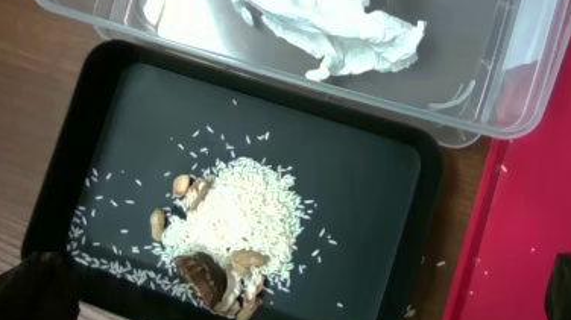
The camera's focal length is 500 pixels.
Depth estimate for the black tray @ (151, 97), please. Roughly is fine. Spell it out.
Thirty-nine centimetres
Estimate how far the black tray sits to the left or right of the gripper tips. Roughly is fine. Spell it out.
Left: thirteen centimetres
